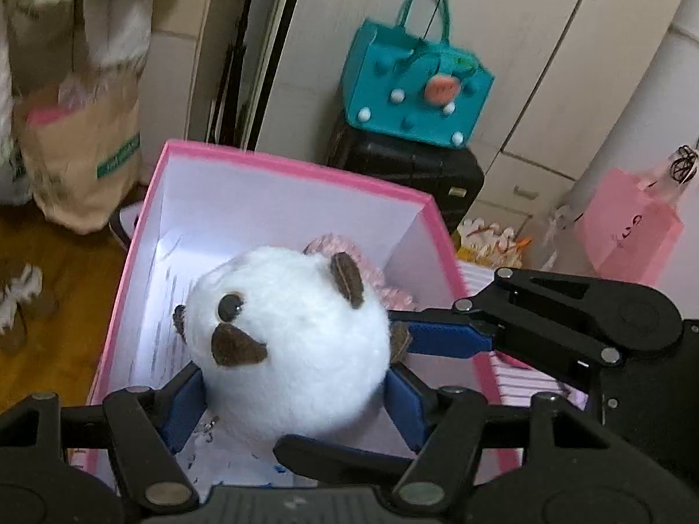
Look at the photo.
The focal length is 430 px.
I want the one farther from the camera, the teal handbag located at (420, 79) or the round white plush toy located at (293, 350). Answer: teal handbag
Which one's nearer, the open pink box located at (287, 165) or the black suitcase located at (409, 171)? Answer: open pink box
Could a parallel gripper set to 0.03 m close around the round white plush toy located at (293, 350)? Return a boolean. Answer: False
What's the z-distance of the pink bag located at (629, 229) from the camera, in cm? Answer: 83
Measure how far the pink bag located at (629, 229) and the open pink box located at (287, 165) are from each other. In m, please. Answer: 1.01
